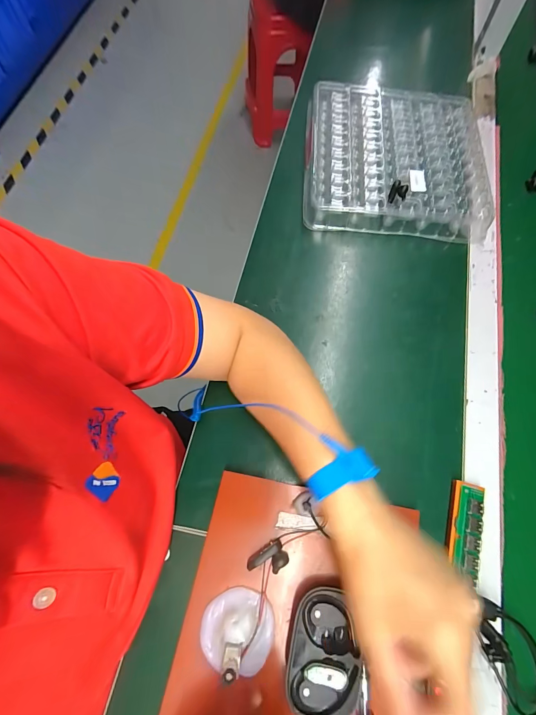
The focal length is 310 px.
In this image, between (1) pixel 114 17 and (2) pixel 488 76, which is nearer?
(2) pixel 488 76

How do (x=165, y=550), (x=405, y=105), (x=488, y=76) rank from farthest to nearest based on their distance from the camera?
(x=488, y=76)
(x=405, y=105)
(x=165, y=550)

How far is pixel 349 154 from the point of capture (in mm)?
465

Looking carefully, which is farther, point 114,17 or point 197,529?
point 114,17

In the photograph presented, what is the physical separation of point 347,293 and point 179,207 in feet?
3.992

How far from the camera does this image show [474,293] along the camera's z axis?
15.56 inches

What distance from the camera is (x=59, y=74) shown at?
1.489m

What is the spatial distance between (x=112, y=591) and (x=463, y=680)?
242 mm

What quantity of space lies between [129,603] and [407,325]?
0.397m

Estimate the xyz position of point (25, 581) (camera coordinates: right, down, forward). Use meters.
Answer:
(-0.151, 0.143, 0.199)

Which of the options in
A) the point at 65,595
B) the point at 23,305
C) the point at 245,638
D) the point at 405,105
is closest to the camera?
the point at 23,305

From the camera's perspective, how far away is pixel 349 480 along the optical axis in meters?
0.218

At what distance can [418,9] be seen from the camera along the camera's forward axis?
0.811 meters

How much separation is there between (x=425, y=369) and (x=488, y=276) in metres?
0.181

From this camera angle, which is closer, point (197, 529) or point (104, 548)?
point (104, 548)

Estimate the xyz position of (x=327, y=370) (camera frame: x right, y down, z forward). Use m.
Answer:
(0.074, 0.019, 0.364)

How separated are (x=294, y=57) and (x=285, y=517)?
70.97 inches

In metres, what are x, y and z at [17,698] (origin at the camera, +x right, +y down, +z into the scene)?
(-0.146, 0.204, 0.181)

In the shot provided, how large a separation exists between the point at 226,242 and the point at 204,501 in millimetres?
1229

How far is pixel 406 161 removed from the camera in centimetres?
45.8

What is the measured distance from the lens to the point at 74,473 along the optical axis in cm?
20.6

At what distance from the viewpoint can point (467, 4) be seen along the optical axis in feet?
2.576

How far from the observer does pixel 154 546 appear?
27.0 centimetres
